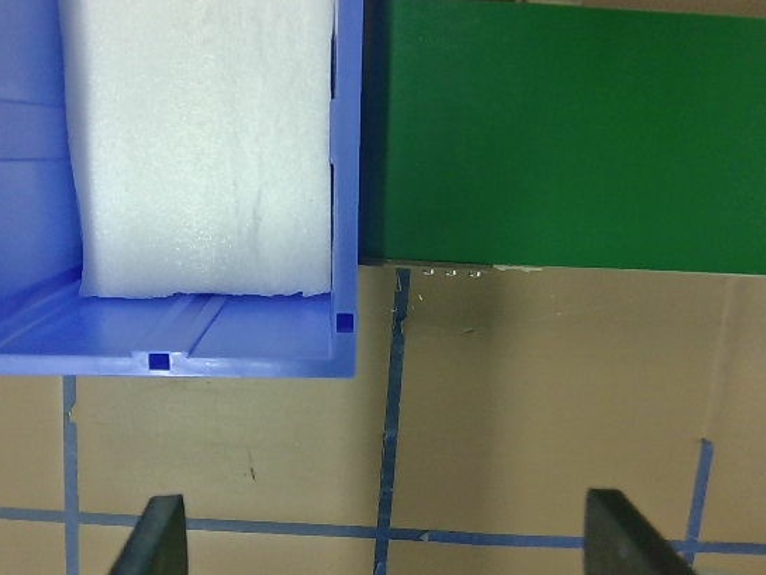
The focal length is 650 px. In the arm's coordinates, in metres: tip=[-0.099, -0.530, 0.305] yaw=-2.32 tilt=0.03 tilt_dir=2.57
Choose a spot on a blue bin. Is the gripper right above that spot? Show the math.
Blue bin: at (26, 320)
Spot straight below the gripper: (353, 335)
Error right in the picture: about -0.185 m
Error up in the picture: about 0.005 m
Picture right, in the arm's axes = (cos(yaw), sin(yaw)) = (cos(-2.32), sin(-2.32)) = (-0.681, -0.732)
Picture up, in the arm's axes = (-sin(yaw), cos(yaw)) = (0.732, -0.681)
Move = error right * picture right + error up * picture up = -0.185 * (-0.681, -0.732) + 0.005 * (0.732, -0.681) = (0.130, 0.132) m
Target = tip + move = (-0.099, -0.530) + (0.130, 0.132) = (0.031, -0.398) m
Length of the move = sqrt(0.130^2 + 0.132^2) = 0.185 m
Lined up (within 0.02 m)? 0.185 >= 0.02, so no
